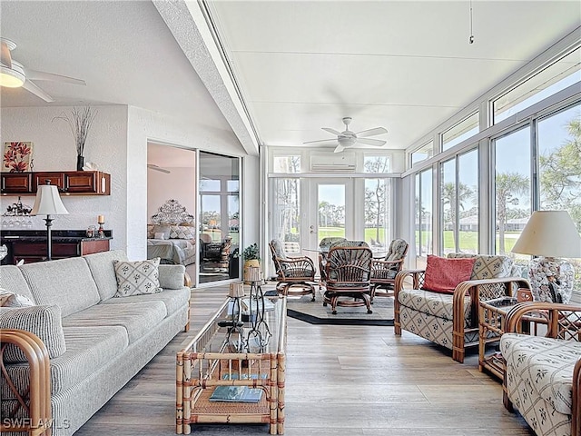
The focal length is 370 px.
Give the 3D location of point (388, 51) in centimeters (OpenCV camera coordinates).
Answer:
(94, -160, 359)

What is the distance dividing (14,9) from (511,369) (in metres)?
4.30

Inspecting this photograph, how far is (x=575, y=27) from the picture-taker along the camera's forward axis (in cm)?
319

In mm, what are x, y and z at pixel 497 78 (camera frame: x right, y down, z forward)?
(2361, -1593, 4281)

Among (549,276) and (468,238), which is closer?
(549,276)

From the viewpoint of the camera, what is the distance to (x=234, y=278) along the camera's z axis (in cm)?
727

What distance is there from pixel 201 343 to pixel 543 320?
7.22ft

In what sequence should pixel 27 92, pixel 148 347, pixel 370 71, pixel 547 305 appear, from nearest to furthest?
pixel 547 305 < pixel 148 347 < pixel 370 71 < pixel 27 92

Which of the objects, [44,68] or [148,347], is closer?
[148,347]

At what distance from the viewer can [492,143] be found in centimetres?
468

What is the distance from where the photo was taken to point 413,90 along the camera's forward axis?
15.3 ft

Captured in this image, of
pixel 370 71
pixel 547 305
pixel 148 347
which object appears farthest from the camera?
pixel 370 71

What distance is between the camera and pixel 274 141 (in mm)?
7613

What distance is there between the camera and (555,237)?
2.55 meters

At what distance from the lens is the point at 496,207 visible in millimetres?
4586

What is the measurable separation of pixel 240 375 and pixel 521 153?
148 inches

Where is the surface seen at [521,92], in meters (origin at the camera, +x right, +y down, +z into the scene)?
(2.56, -1.39, 4.15)

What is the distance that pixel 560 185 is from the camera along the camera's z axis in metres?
3.45

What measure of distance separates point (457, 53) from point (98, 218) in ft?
16.0

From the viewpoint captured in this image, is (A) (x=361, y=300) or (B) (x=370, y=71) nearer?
(B) (x=370, y=71)

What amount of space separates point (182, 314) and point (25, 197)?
341 centimetres

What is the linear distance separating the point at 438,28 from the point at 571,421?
2.93 m

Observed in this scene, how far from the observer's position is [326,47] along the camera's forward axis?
3.52m
